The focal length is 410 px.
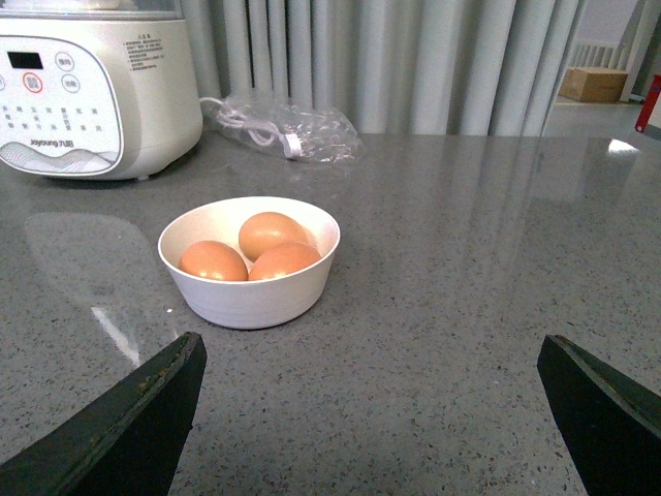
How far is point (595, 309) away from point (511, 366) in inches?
3.80

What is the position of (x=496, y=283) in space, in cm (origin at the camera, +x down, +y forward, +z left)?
(2.3, 31.1, -12.5)

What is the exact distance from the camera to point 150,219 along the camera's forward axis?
0.39m

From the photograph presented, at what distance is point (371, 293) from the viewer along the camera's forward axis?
296mm

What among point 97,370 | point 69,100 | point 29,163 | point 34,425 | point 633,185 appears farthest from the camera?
point 633,185

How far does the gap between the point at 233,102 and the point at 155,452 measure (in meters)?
0.61

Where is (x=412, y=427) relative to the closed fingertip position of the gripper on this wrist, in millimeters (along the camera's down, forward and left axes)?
(64, 103, -32)

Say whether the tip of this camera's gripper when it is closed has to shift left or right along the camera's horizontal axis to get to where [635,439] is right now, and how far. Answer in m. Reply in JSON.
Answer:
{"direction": "right", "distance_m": 0.046}

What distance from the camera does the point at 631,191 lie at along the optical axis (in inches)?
18.80

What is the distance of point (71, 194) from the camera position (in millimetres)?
440

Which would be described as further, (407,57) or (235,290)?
(407,57)

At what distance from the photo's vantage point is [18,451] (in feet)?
0.62

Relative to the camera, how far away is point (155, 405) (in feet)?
0.25

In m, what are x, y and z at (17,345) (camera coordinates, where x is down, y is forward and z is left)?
(0.056, 0.247, 0.191)

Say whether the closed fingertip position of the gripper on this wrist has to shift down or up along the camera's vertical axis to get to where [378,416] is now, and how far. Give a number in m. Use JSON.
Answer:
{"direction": "down", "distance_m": 0.061}

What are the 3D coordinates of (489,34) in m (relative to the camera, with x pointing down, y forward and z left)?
(-0.329, 0.614, -0.238)

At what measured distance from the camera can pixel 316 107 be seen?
0.68 metres

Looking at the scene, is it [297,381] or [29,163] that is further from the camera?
[29,163]

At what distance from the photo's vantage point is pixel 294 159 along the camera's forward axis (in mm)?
549

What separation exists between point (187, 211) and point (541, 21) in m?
0.57

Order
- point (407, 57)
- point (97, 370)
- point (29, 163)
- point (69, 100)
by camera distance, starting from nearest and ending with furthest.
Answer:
1. point (97, 370)
2. point (69, 100)
3. point (29, 163)
4. point (407, 57)

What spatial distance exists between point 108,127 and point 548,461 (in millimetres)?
447

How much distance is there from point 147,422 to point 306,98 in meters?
0.65

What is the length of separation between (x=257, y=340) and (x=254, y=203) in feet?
0.38

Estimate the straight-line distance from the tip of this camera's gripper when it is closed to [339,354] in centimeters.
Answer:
14.9

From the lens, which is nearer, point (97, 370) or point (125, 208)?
point (97, 370)

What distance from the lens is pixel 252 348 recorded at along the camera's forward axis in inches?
9.74
